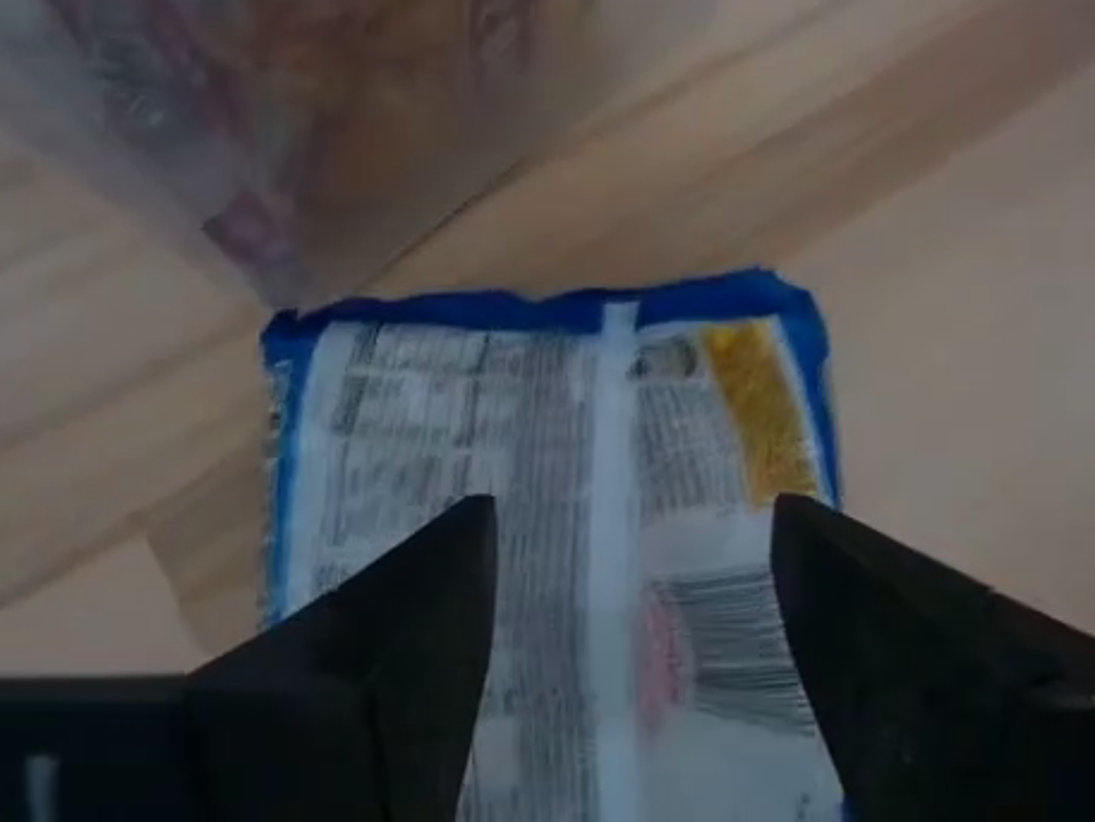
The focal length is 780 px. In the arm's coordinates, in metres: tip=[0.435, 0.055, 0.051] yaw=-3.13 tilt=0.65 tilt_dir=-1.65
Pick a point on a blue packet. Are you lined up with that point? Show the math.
Blue packet: pixel (557, 499)
Going straight down, the gripper lands at: (620, 553)
Offset right in the image ≈ -0.011 m
Offset up in the image ≈ 0.009 m
Image right, in the arm's axes = (cos(yaw), sin(yaw)) = (cos(-3.13), sin(-3.13)) = (-1.000, -0.012)
Image up, in the arm's axes = (-sin(yaw), cos(yaw)) = (0.012, -1.000)
Move = offset right * image right + offset up * image up = -0.011 * (-1.000, -0.012) + 0.009 * (0.012, -1.000) = (0.011, -0.009) m
New position = tip + move = (0.435, 0.055) + (0.011, -0.009) = (0.446, 0.046) m
Distance to move = sqrt(0.011^2 + (-0.009)^2) = 0.014 m
Lined up (within 0.02 m)? 0.014 < 0.02, so yes
